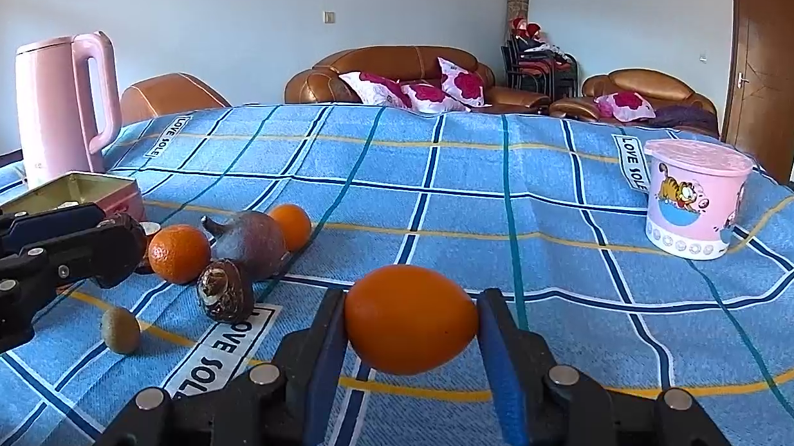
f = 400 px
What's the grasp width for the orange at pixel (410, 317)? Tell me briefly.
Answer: Something like 4 centimeters.
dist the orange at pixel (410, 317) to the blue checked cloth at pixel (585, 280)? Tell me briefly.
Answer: It comes to 18 centimeters.
